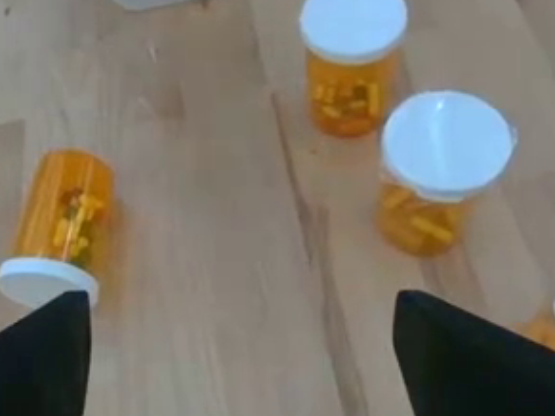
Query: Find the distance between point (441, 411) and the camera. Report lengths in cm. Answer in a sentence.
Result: From where the picture was taken, point (441, 411) is about 9.5 centimetres away.
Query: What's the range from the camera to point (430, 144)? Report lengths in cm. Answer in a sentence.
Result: Relative to the camera, point (430, 144) sits at a depth of 23.7 centimetres.
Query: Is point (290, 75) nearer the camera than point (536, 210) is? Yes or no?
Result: No.
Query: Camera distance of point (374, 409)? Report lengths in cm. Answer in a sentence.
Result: Relative to the camera, point (374, 409) sits at a depth of 25.6 centimetres.
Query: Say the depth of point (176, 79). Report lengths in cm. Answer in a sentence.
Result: The distance from the camera to point (176, 79) is 34.4 centimetres.
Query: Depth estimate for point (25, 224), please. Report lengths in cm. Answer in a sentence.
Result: From the lens, point (25, 224) is about 26.9 centimetres away.
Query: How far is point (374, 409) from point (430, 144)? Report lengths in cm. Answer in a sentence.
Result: distance from point (374, 409) to point (430, 144) is roughly 10.8 centimetres
